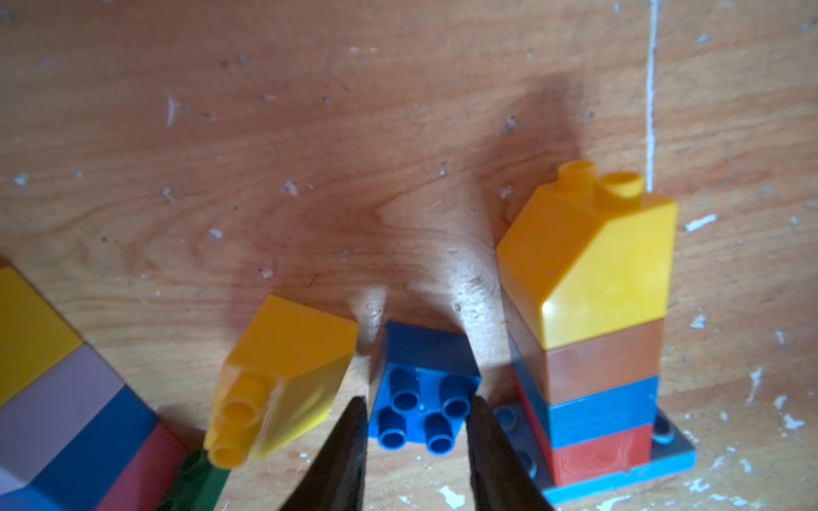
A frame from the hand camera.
the light blue plate at (618, 477) left/right of gripper: right
TCP to the blue brick at (424, 354) along tool axis: 0.5cm
alignment offset from the gripper's centerline to the yellow sloped brick at (288, 354): left: 3.4cm, then up: 2.8cm
end effector aim correction toward the blue brick at (424, 354): right: 0.4cm, then up: 1.8cm
the yellow sloped brick at (288, 354) distance to camera: 7.8cm
